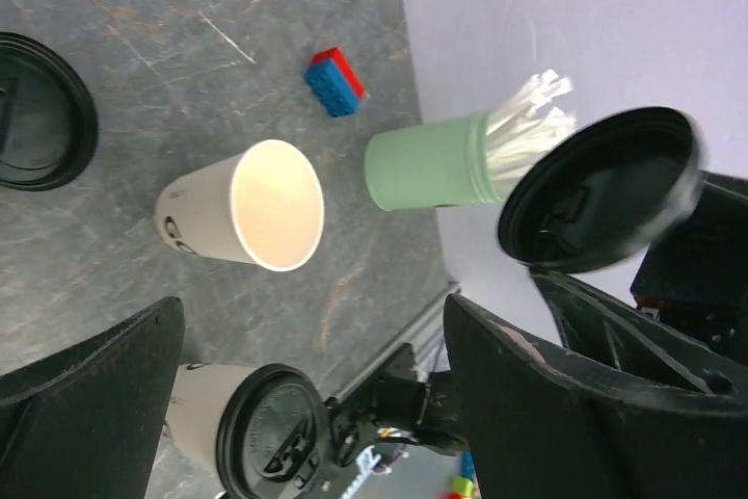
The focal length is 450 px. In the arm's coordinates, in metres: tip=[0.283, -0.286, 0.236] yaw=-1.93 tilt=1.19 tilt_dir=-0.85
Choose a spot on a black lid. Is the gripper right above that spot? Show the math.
Black lid: at (275, 420)
Where the gripper would land: (56, 298)
Gap right in the image ~ 0.092 m
Gap up in the image ~ -0.078 m
Image right, in the arm's axes = (cos(yaw), sin(yaw)) = (cos(-1.93), sin(-1.93)) = (-0.352, -0.936)
Image up, in the arm's axes = (-sin(yaw), cos(yaw)) = (0.936, -0.352)
Move = gap right * image right + gap up * image up = 0.092 * (-0.352, -0.936) + (-0.078) * (0.936, -0.352) = (-0.105, -0.059) m
Target = tip + move = (0.283, -0.286) + (-0.105, -0.059) = (0.178, -0.345) m
Distance to move = sqrt((-0.105)**2 + (-0.059)**2) = 0.120 m
Lined up (within 0.02 m)? 0.120 >= 0.02, so no
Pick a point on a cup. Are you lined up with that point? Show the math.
Cup: at (272, 189)
Where the gripper would land: (56, 298)
Gap right in the image ~ 0.116 m
Gap up in the image ~ 0.079 m
Image right, in the arm's axes = (cos(yaw), sin(yaw)) = (cos(-1.93), sin(-1.93)) = (-0.352, -0.936)
Image up, in the arm's axes = (-sin(yaw), cos(yaw)) = (0.936, -0.352)
Move = gap right * image right + gap up * image up = 0.116 * (-0.352, -0.936) + 0.079 * (0.936, -0.352) = (0.033, -0.136) m
Target = tip + move = (0.283, -0.286) + (0.033, -0.136) = (0.316, -0.422) m
Distance to move = sqrt(0.033**2 + (-0.136)**2) = 0.140 m
Lined up (within 0.02 m)? 0.140 >= 0.02, so no
